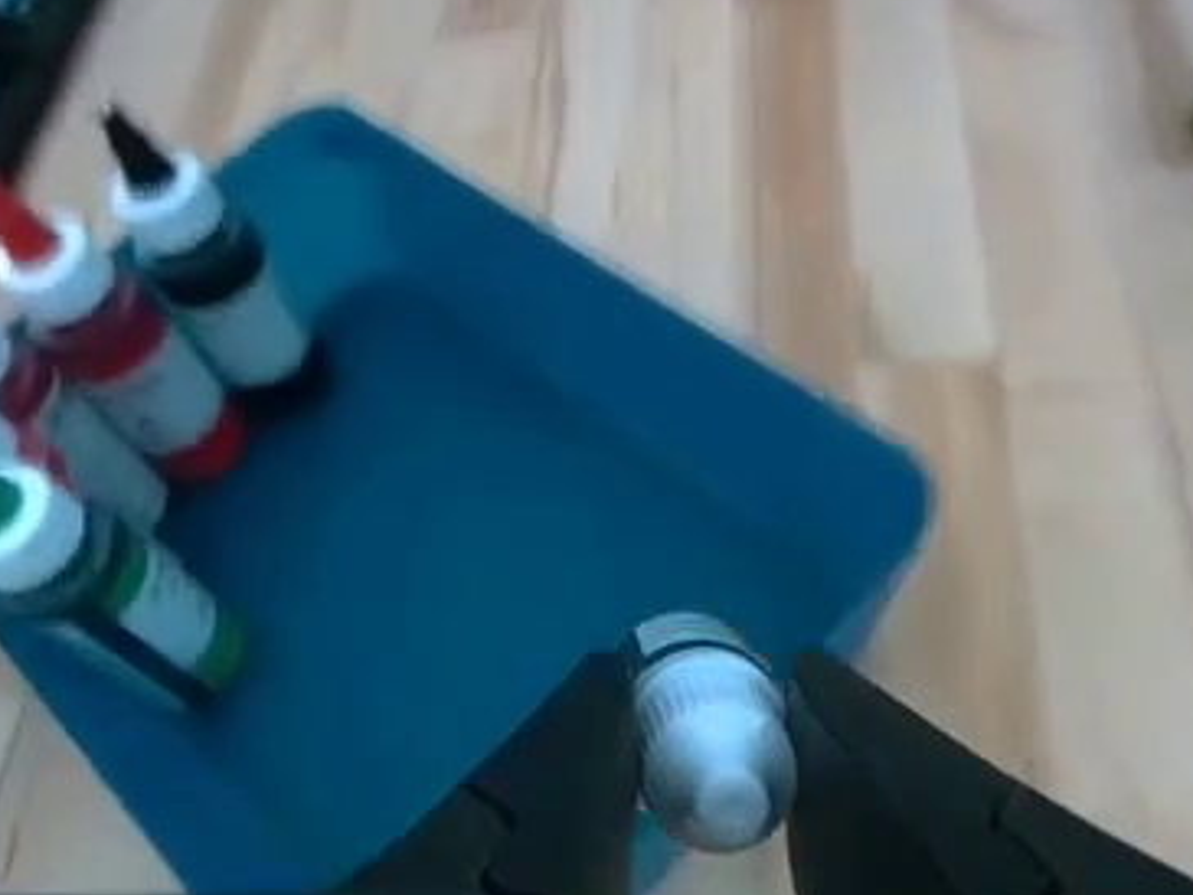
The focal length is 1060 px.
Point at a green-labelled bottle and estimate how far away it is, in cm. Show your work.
Position in the image: (80, 573)
Endpoints: (39, 620), (106, 516)
Size in pixels = √((106 − 39)² + (620 − 516)²) = 124 px
Real size ≈ 2.9 cm
Distance = focal length × real size / size in pixels = 1060 × 2.9 / 124 = 24.8 cm
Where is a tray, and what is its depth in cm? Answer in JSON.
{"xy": [554, 475], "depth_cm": 34.3}
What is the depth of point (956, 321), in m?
0.352
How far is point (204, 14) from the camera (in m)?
0.503
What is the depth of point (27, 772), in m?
0.318
